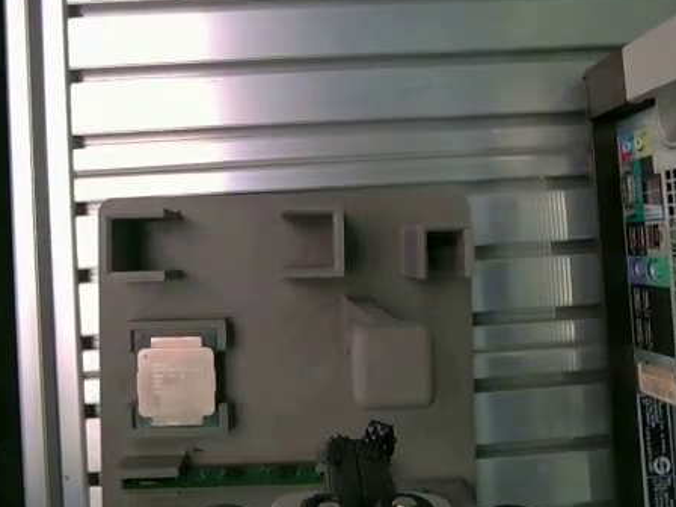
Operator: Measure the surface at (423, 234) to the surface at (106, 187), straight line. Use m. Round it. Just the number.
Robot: 0.19
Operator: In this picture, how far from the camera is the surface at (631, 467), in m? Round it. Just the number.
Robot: 0.36
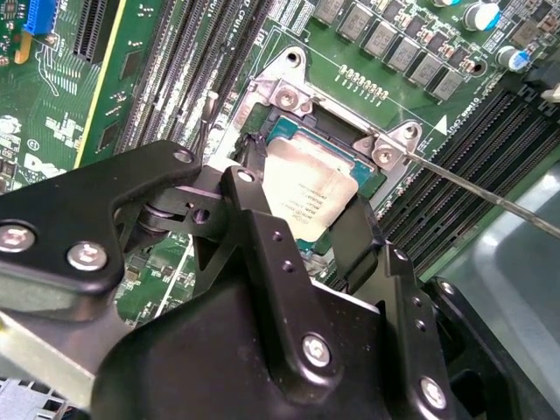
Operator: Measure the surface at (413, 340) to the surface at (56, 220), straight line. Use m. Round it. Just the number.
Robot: 0.08
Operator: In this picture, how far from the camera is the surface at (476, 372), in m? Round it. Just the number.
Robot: 0.10
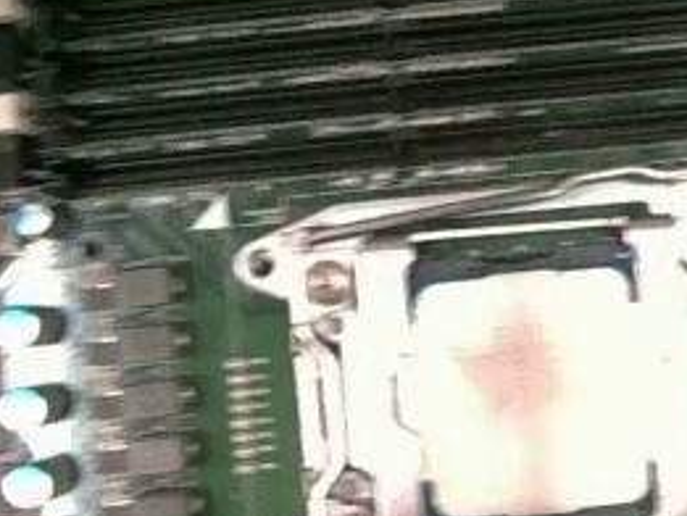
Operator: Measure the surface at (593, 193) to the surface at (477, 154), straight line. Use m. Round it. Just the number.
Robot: 0.02
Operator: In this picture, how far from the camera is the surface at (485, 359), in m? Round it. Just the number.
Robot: 0.19
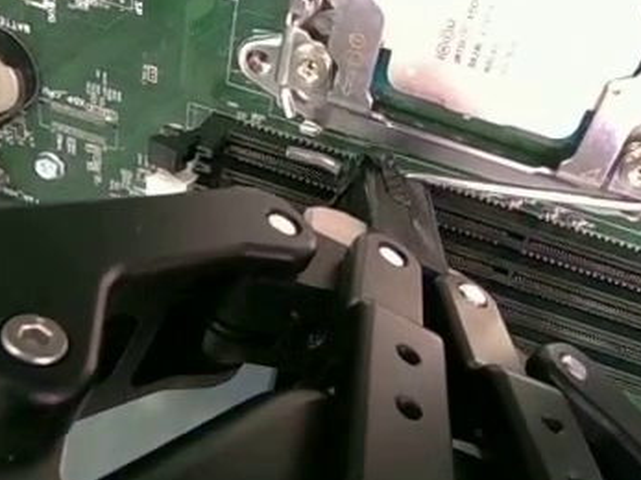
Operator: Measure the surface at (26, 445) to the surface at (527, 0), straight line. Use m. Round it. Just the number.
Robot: 0.11
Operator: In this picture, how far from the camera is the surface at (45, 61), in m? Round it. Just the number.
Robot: 0.18
